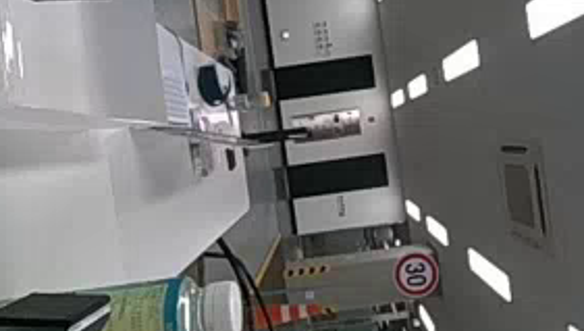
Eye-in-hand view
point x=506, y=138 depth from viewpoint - 13.2 feet
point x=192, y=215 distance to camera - 4.0 feet
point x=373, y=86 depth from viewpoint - 29.3 feet
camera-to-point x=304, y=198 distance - 31.0 feet
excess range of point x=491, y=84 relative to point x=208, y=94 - 9.1 feet
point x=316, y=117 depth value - 29.9 feet
